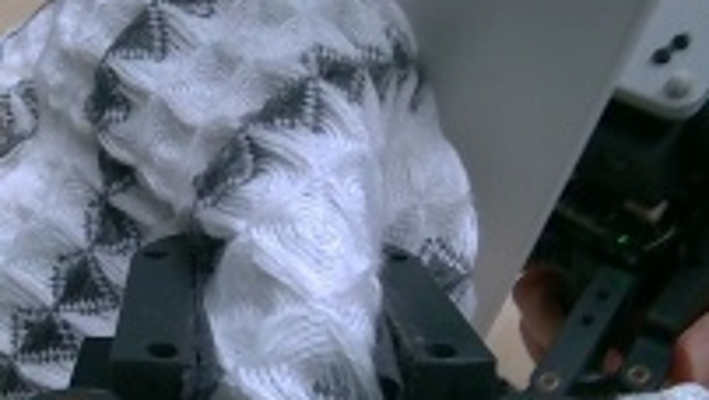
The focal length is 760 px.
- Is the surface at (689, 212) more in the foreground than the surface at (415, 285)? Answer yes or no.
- No
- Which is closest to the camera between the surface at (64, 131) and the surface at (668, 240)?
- The surface at (64, 131)
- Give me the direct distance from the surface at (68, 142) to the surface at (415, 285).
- 2.1 inches
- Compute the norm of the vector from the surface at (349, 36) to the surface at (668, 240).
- 7.0 inches
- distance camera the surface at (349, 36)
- 4.2 inches
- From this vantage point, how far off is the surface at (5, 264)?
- 4.0 inches
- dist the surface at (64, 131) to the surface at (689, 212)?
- 7.9 inches
